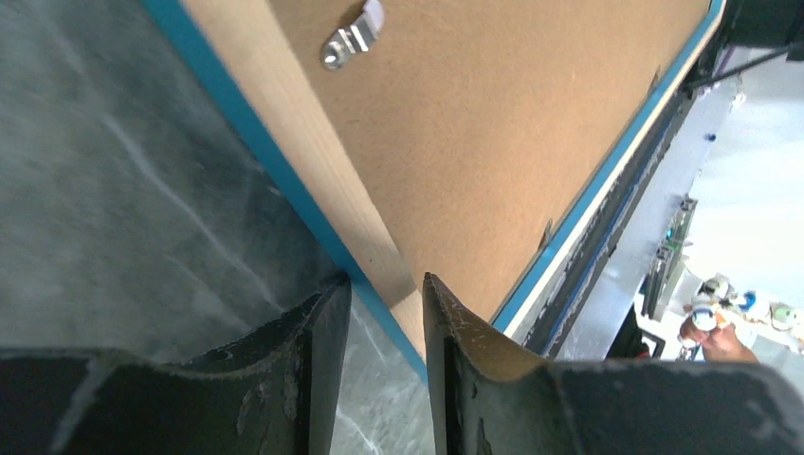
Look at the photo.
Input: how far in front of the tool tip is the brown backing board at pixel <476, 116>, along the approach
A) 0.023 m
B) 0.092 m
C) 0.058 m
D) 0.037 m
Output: C)
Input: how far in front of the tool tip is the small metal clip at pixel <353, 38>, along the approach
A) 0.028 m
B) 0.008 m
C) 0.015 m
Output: A)
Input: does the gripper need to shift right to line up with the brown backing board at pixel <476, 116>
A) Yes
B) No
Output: A)
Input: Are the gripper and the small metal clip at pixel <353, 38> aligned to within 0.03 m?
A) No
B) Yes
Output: A)
